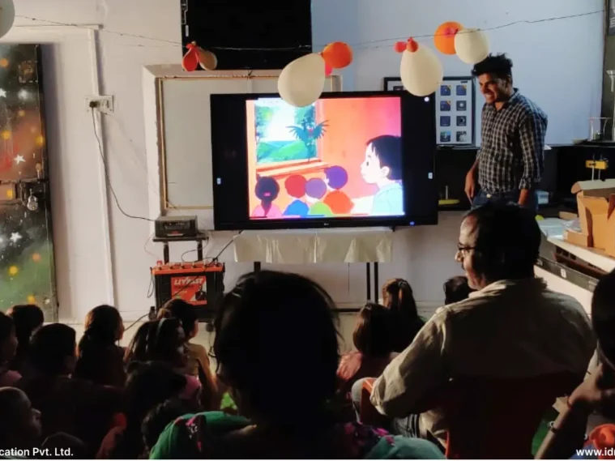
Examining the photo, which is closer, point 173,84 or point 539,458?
point 539,458

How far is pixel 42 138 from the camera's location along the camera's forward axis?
15.0 feet

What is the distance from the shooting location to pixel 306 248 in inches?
170

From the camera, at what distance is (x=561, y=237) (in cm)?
375

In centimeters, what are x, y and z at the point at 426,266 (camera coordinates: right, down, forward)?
(89, 27, 491)

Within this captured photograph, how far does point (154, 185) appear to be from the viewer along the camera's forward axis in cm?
471

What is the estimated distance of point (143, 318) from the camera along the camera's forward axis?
4.87 meters

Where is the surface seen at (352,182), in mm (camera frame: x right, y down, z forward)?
(300, -316, 4322)

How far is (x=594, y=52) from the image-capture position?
4704 millimetres

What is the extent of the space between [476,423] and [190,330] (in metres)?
1.47

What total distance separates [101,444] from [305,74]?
2.21 m

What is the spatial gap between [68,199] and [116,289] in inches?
29.2

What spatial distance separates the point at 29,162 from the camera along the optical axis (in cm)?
460

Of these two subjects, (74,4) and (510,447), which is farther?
(74,4)

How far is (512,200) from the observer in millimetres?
3614

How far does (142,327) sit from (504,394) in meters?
1.26

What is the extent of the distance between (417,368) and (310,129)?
2.99m

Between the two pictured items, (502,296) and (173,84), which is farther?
(173,84)

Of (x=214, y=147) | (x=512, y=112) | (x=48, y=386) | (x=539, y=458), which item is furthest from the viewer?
(x=214, y=147)

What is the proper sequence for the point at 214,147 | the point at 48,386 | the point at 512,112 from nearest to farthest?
the point at 48,386, the point at 512,112, the point at 214,147

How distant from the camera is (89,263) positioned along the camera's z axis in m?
4.81

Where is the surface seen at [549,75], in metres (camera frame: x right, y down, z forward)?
(1.75, -1.12, 4.71)

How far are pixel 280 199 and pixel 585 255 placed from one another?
1.91 meters
